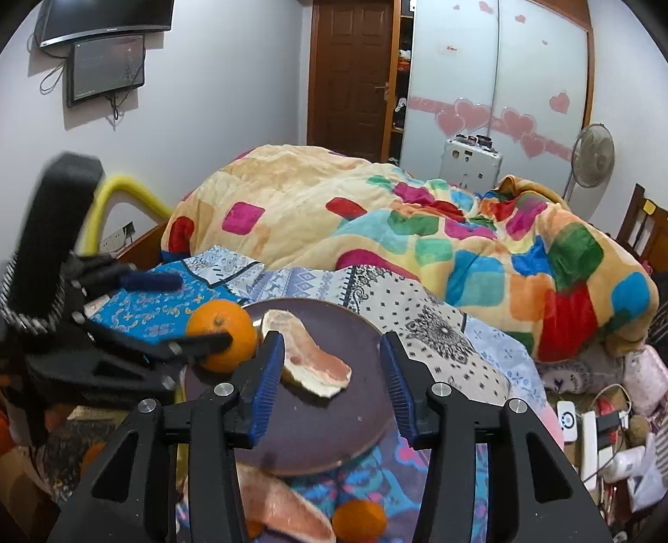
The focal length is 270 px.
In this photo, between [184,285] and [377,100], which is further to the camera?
[377,100]

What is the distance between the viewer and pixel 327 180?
745 mm

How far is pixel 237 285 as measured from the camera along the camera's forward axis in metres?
0.447

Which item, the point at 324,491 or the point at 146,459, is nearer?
the point at 146,459

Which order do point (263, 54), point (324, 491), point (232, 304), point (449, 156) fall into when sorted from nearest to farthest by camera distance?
1. point (324, 491)
2. point (232, 304)
3. point (449, 156)
4. point (263, 54)

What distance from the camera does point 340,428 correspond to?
0.188 m

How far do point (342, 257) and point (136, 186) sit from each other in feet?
3.913

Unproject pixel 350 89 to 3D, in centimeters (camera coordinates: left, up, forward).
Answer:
(-16.6, 172.4, 209.9)

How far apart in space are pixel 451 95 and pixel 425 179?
68.4cm

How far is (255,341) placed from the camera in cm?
22.2

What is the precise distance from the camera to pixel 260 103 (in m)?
1.781

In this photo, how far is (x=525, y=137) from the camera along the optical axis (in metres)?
1.331

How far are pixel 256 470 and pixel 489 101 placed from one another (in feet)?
6.879

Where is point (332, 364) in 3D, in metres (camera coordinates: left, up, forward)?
(0.001, -0.084, 0.231)

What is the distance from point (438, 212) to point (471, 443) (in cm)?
72.7

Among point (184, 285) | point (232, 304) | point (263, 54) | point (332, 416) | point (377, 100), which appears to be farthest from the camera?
point (377, 100)

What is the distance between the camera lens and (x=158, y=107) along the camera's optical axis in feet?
3.144

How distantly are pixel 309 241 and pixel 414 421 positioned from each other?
46.3 centimetres

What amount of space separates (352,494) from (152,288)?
0.224 metres

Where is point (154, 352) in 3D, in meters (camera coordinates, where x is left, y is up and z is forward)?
(0.090, -0.040, 0.107)

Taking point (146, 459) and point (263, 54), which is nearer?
point (146, 459)

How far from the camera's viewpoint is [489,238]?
0.547 metres

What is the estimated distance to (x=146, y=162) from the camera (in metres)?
1.034
